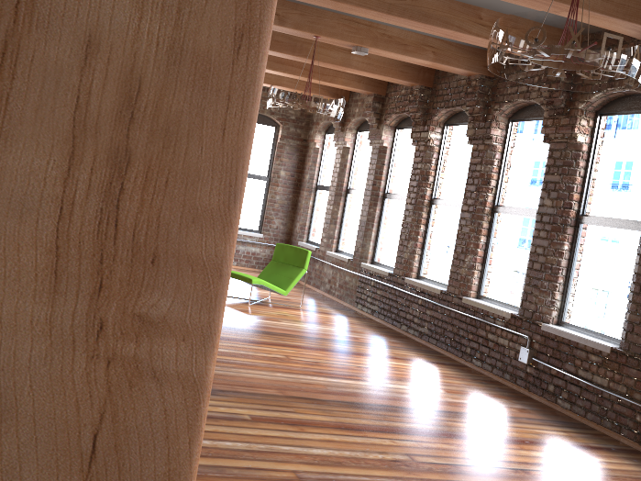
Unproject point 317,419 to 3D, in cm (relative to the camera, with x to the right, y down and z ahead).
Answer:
(-2, 120, 552)

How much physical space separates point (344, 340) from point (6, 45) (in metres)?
8.47

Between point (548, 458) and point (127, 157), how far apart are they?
5463 mm

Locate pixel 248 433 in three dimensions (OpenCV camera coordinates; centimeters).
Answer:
(-43, 116, 490)

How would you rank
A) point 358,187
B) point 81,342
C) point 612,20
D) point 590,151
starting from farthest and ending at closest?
point 358,187 > point 590,151 > point 612,20 > point 81,342

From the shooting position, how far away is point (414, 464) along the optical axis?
4912mm

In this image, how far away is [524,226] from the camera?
8.45 meters

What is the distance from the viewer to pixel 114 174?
63cm

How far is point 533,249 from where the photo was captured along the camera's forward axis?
7.95 m

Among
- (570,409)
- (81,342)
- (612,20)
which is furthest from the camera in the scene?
(570,409)

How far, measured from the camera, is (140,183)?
2.10ft

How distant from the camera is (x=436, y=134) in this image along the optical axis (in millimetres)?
10327

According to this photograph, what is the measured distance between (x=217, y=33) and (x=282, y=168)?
46.8ft

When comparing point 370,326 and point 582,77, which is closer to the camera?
point 582,77

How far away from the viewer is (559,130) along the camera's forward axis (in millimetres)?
7753

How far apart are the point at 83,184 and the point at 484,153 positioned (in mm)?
8715

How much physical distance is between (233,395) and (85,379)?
5.20 m

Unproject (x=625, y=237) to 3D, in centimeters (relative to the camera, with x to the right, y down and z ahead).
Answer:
(260, -3, 703)

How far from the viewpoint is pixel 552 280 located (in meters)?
7.69

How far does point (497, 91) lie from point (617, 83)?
4.46 m

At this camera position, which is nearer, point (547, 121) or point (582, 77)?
point (582, 77)

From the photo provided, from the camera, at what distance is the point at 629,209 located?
23.2 feet

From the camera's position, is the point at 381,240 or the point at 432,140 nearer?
the point at 432,140
